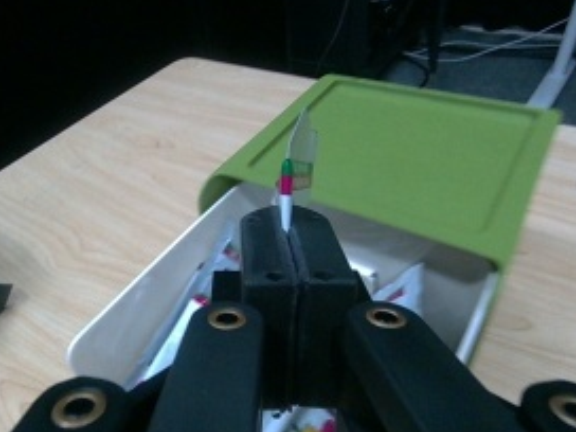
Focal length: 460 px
> At which pixel can you see the green lid, and how far away, in cm?
x=411, y=153, 25cm
